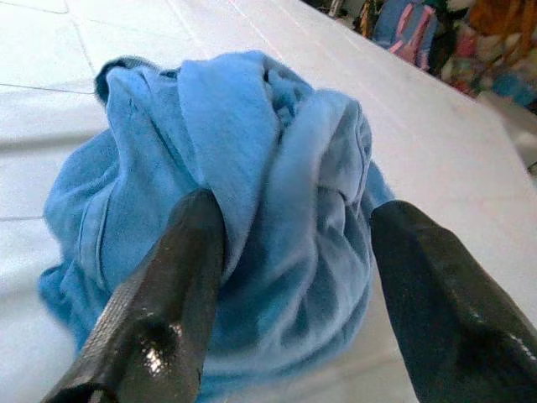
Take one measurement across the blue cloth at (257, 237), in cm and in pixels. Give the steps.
Actual size ≈ 12.5 cm
Opposite edges: (67, 159), (369, 283)
Size in the image = sqrt((369 - 67)^2 + (283 - 159)^2) = 326 px
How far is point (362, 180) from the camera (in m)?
0.125
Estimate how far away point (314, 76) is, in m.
0.412
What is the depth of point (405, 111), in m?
0.463
